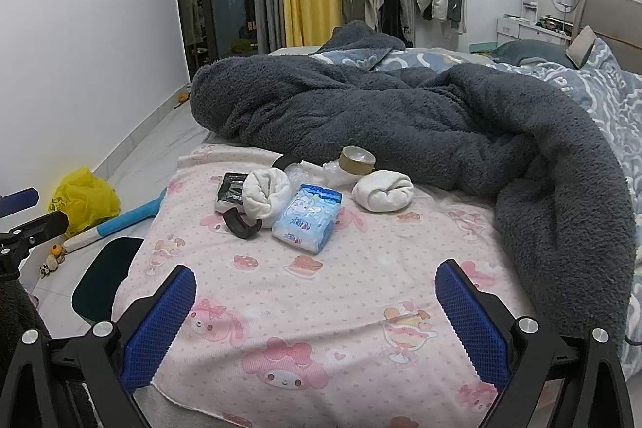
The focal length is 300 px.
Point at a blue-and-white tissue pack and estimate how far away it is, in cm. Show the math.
Pixel: (307, 217)
Endpoints: (292, 247), (324, 187)
Size in pixels = √((324 − 292)² + (247 − 187)²) = 68 px
Actual size ≈ 7.8 cm
Depth = focal length × actual size / size in pixels = 300 × 7.8 / 68 = 34.4 cm
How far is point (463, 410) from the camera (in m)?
0.176
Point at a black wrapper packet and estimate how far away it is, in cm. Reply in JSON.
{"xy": [228, 190], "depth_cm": 37.4}
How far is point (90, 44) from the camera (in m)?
1.092
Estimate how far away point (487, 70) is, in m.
0.430
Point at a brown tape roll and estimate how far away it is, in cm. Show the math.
Pixel: (357, 160)
Endpoints: (339, 155), (374, 167)
Size in pixels = √((374 − 339)² + (167 − 155)²) = 37 px
Actual size ≈ 5.0 cm
Depth = focal length × actual size / size in pixels = 300 × 5.0 / 37 = 40.5 cm
